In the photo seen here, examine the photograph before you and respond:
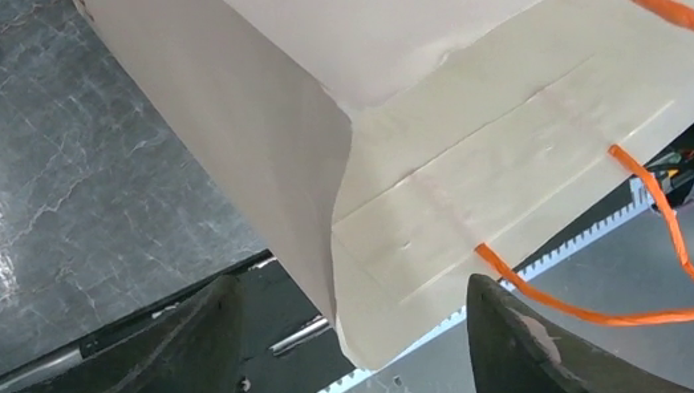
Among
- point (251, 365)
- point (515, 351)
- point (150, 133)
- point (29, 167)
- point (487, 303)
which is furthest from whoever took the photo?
point (251, 365)

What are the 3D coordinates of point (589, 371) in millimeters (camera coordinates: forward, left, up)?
(83, -36, -26)

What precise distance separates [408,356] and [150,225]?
23.2 cm

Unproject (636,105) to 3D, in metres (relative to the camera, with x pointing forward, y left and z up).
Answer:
(0.249, -0.127, 0.040)

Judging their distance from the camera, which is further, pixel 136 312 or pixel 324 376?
pixel 324 376

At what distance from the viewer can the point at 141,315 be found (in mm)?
370

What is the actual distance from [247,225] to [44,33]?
0.163m

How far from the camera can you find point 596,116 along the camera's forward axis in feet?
0.796

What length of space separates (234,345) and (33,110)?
0.820 feet

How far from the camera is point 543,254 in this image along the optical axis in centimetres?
52.2

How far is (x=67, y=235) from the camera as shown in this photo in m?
0.341

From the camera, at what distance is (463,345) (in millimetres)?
494

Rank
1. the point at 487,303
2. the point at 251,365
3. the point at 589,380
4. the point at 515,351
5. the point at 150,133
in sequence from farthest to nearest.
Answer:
the point at 251,365 > the point at 150,133 > the point at 487,303 > the point at 515,351 > the point at 589,380

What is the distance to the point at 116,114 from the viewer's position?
1.127 feet

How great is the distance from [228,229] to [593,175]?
235mm

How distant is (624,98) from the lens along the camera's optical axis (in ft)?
0.810

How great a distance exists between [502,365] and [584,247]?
1.571 feet

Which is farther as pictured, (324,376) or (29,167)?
(324,376)

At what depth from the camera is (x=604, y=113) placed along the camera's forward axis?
24.4 cm

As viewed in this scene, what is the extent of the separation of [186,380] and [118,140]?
0.907ft

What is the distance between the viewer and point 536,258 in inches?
20.42

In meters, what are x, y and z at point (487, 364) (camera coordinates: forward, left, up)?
(0.122, -0.030, -0.036)

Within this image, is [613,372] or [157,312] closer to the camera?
[613,372]
